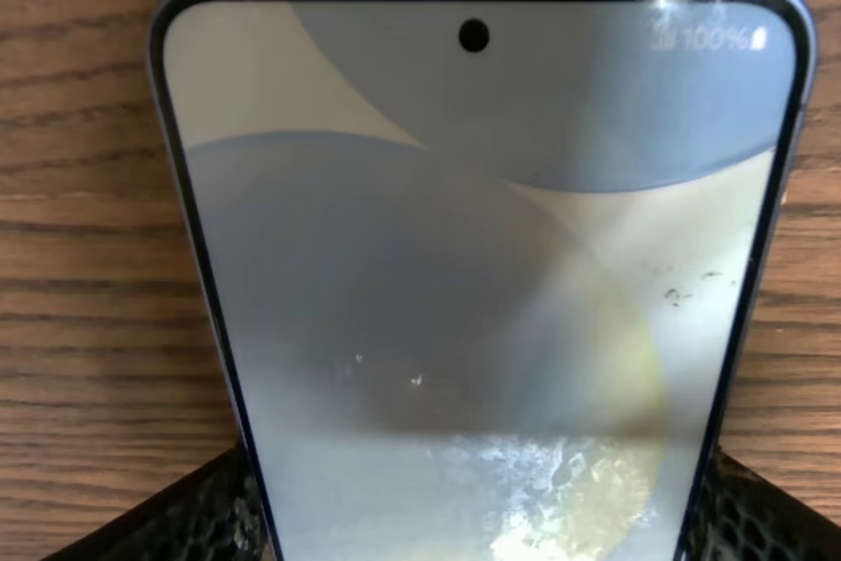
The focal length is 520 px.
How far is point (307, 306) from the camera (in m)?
0.070
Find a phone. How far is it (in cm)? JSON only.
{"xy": [483, 173], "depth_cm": 6.2}
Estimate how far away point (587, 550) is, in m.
0.091
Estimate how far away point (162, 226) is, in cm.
7.6
